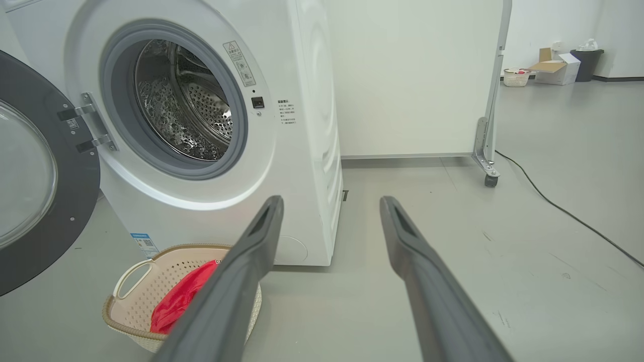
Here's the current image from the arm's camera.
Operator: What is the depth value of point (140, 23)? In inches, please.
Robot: Roughly 16.4in from the viewpoint.
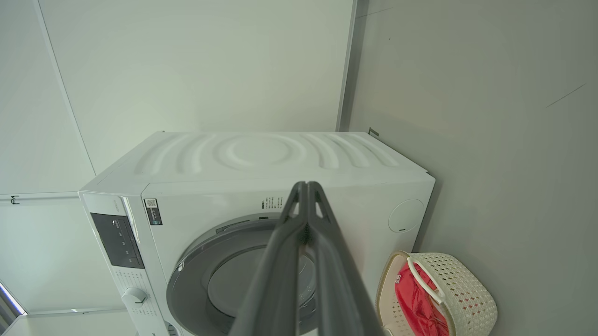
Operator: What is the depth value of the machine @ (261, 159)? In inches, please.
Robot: Roughly 20.3in from the viewpoint.
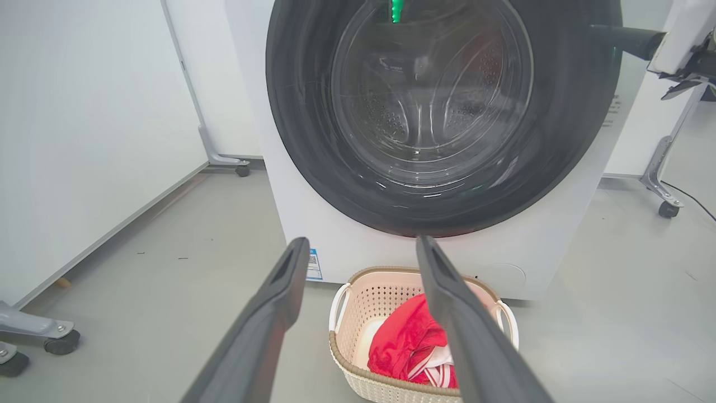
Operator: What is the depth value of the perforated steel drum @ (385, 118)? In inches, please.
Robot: Roughly 19.0in from the viewpoint.
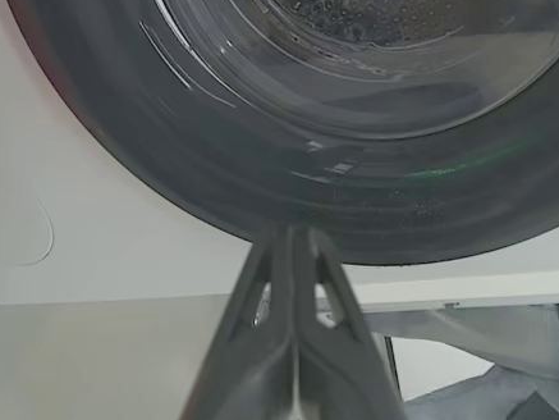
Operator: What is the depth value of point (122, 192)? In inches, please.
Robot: Roughly 20.2in from the viewpoint.
